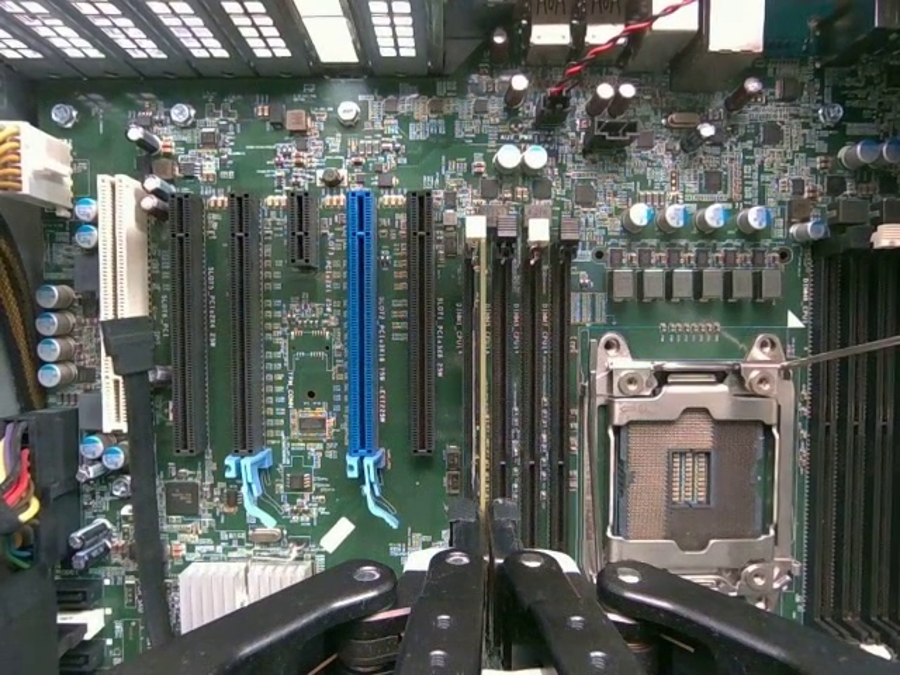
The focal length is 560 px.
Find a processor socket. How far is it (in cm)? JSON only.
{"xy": [692, 460], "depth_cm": 20.0}
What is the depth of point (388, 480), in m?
0.202
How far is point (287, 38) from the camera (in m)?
0.173
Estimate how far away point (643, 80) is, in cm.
19.8
